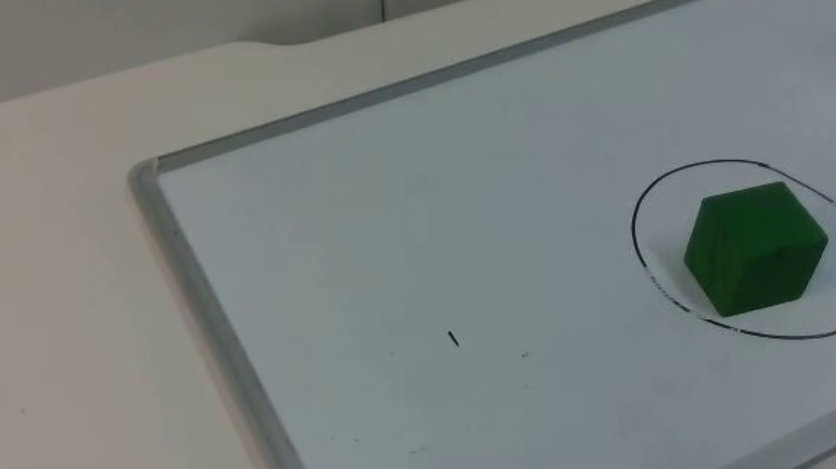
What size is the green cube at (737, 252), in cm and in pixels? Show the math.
True size ≈ 7.5 cm
Endpoints: (686, 265), (823, 231)
Apparent size = √((823 − 686)² + (265 − 231)²) = 141 px
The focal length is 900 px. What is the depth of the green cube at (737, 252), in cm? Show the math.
Distance = focal length × true size / apparent size = 900 × 7.5 / 141 = 47.9 cm
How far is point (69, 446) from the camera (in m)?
0.465
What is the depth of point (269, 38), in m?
0.747
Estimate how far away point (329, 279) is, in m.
0.542
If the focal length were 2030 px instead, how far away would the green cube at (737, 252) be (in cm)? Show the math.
Distance = focal length × true size / apparent size = 2030 × 7.5 / 141 = 108.0 cm
